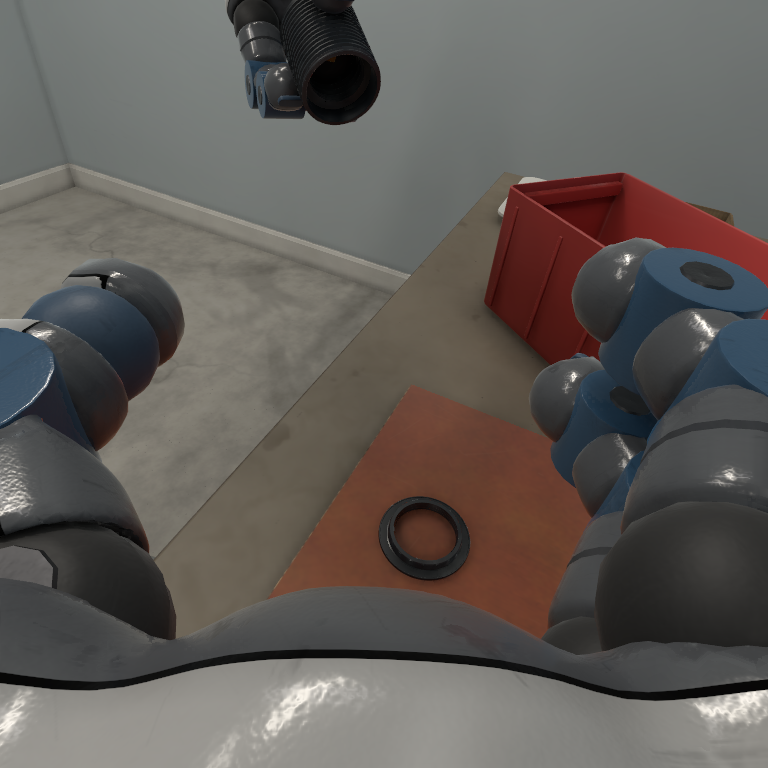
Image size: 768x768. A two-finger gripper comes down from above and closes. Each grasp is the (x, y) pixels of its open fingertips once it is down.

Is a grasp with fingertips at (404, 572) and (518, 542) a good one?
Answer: No

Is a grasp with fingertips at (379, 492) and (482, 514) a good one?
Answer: No

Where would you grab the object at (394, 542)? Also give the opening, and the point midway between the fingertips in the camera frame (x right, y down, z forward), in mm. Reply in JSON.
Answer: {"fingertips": [[372, 519], [478, 554]], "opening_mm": 67, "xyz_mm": [25, 94, 311]}

